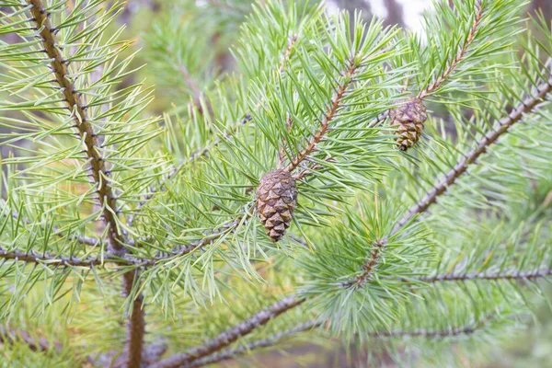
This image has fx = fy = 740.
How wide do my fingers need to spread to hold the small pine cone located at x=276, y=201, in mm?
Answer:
22 millimetres
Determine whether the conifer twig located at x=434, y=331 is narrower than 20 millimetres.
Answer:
yes
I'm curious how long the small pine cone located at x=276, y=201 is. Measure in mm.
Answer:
I'd guess 39 millimetres.
